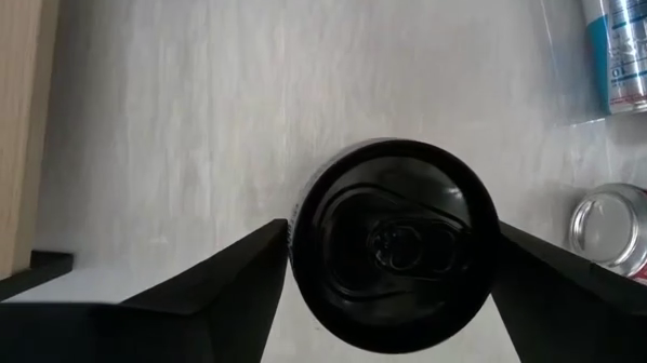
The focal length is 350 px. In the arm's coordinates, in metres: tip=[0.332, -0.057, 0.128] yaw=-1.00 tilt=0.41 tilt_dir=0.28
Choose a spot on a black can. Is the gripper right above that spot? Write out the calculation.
Black can: pixel (391, 243)
Going straight down, the gripper lands at: (380, 233)
Offset right in the picture ~ -0.002 m
Offset up in the picture ~ 0.000 m
Picture right, in the arm's axes = (cos(yaw), sin(yaw)) = (cos(-1.00), sin(-1.00)) = (0.540, -0.841)
Picture up, in the arm's axes = (-sin(yaw), cos(yaw)) = (0.841, 0.540)
Move = offset right * picture right + offset up * picture up = -0.002 * (0.540, -0.841) + 0.000 * (0.841, 0.540) = (-0.001, 0.002) m
Target = tip + move = (0.332, -0.057) + (-0.001, 0.002) = (0.331, -0.055) m
Length of the move = sqrt((-0.001)**2 + 0.002**2) = 0.002 m
Lined up (within 0.02 m)? 0.002 < 0.02, so yes
